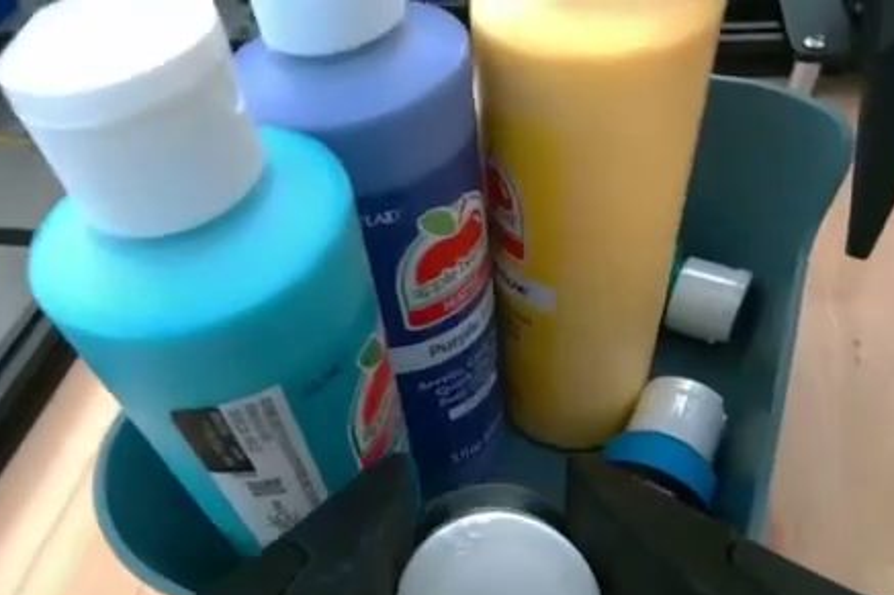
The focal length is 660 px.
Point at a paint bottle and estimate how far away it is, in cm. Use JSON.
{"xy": [201, 275], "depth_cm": 8.8}
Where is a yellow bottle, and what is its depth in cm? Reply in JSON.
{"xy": [596, 64], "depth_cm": 12.1}
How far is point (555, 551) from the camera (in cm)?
8.5
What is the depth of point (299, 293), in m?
0.093
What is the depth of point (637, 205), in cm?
14.5
